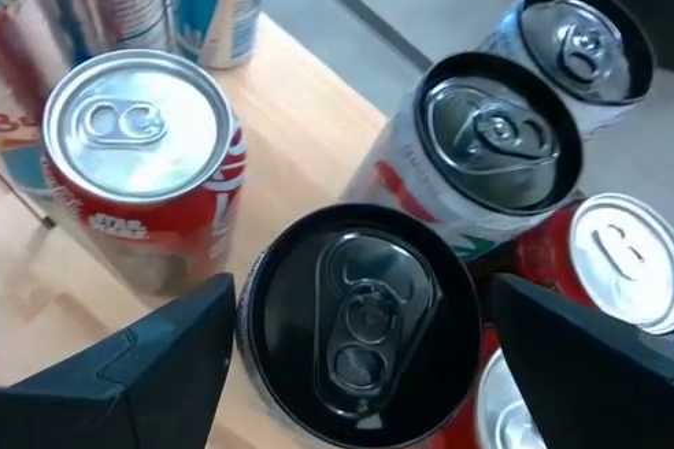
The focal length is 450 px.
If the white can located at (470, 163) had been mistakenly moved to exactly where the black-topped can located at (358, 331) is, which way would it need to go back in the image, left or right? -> right
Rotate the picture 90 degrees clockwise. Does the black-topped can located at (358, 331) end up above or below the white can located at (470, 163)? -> above
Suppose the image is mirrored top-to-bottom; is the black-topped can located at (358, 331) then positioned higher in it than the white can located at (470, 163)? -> yes
